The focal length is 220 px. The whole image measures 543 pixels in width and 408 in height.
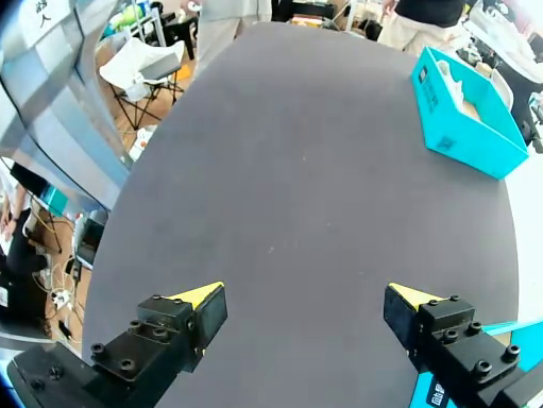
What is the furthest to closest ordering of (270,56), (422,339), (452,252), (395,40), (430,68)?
(395,40) > (270,56) > (430,68) > (452,252) > (422,339)

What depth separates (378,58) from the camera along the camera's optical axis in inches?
23.84

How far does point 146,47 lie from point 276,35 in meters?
1.318

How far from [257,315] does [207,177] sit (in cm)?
25.6

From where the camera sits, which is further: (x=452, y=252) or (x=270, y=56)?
(x=270, y=56)

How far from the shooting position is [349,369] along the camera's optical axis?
262mm

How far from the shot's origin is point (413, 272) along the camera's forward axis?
318mm

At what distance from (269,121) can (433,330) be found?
0.472 m

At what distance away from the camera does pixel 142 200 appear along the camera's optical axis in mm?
396

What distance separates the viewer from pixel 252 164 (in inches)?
16.47

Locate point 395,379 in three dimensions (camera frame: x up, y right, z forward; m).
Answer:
(-0.296, 0.191, 0.241)

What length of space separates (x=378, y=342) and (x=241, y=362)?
0.713 feet

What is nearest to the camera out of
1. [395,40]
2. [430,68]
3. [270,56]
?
[430,68]

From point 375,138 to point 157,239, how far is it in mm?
486

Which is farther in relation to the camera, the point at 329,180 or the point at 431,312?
the point at 329,180

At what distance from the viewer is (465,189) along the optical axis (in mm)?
381

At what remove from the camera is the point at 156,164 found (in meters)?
0.430

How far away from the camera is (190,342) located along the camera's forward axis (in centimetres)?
7.2

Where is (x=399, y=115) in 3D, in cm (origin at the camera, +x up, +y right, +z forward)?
(23.4, 32.1, 47.6)

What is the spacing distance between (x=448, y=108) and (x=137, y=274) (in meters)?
0.703

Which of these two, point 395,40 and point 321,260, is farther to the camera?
point 395,40

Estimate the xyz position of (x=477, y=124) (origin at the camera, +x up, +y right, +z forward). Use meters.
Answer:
(0.176, 0.430, 0.301)

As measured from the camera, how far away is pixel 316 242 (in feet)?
1.154
